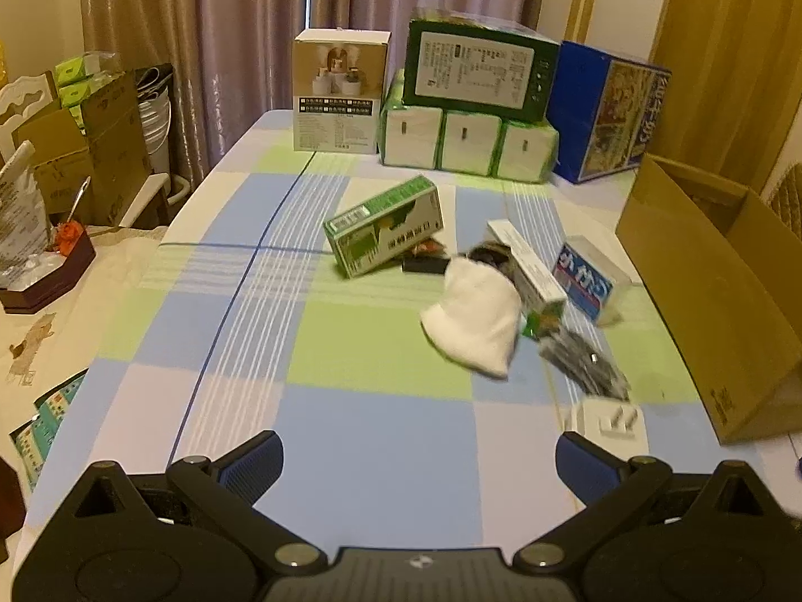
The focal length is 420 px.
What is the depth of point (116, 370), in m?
0.293
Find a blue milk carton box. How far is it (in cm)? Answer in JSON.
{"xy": [607, 99], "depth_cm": 52.0}
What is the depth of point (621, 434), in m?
0.277
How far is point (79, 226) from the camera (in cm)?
75.5
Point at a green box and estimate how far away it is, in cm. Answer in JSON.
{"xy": [392, 221], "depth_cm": 39.2}
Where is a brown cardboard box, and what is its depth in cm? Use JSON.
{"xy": [772, 343], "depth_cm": 25.1}
